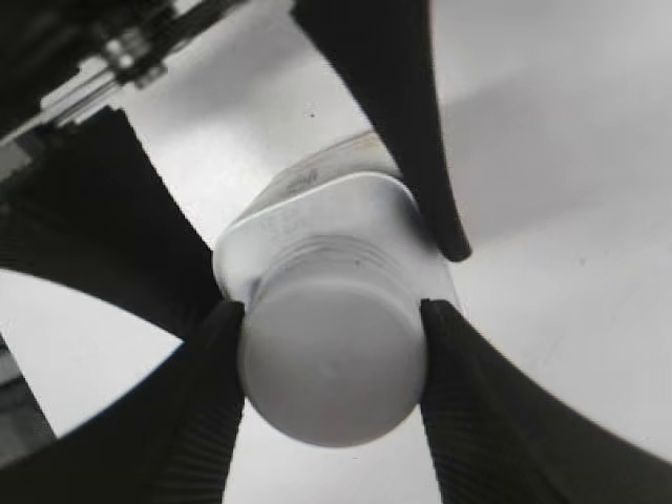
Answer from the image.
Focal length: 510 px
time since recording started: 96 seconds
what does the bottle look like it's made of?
it looks like it's made of plastic.
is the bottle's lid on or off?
it's on
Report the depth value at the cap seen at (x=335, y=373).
4.0 inches
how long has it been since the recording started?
it's been 96 seconds since the recording started.
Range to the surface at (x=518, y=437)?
2.7 inches
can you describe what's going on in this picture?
a white bottle with a round lid is seen up close over a pale, plain surface. dark gripper fingers reach in around it from both sides. some blurry dark hardware shows in the upper left corner.
